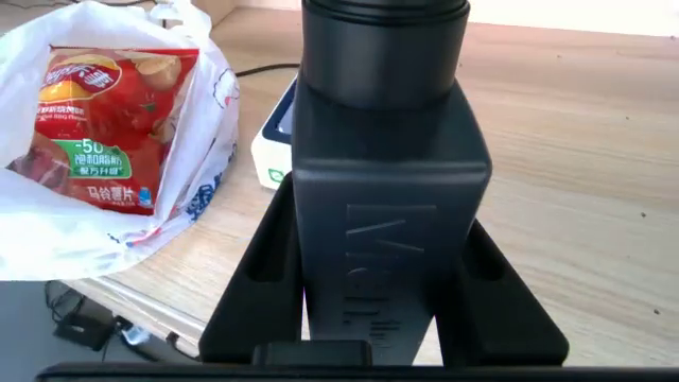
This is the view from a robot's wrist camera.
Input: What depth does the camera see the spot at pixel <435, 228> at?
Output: Roughly 6.8 centimeters.
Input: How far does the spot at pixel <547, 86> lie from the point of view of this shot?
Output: It's about 39.6 centimeters away.
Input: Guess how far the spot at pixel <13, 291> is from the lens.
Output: Close to 139.1 centimeters.
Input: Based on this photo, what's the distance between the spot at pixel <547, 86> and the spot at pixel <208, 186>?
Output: Roughly 39.1 centimeters.
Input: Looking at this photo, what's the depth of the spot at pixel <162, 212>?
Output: The depth is 29.9 centimeters.
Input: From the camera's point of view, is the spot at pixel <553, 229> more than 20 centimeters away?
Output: yes
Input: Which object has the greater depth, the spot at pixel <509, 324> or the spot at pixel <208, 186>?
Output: My answer is the spot at pixel <208, 186>.
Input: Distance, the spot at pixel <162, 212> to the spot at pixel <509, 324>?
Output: It's about 29.8 centimeters.
